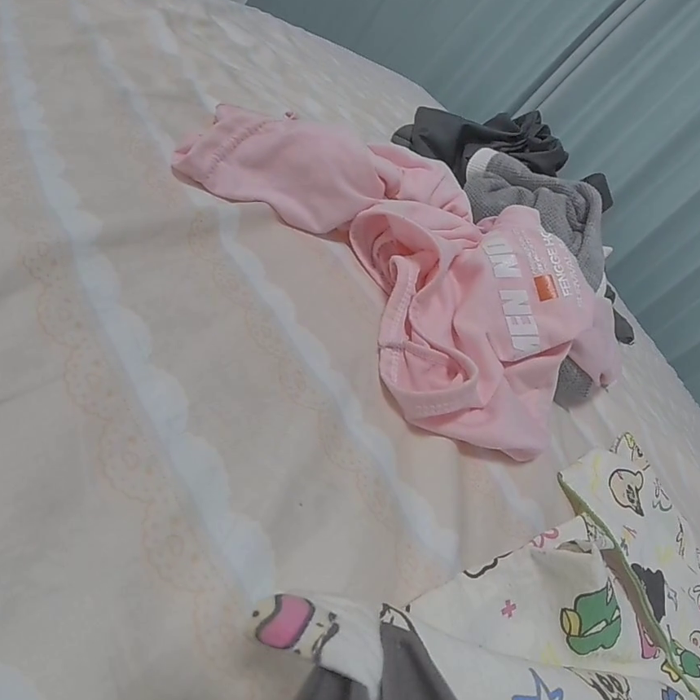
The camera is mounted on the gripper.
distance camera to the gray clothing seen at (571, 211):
33 cm
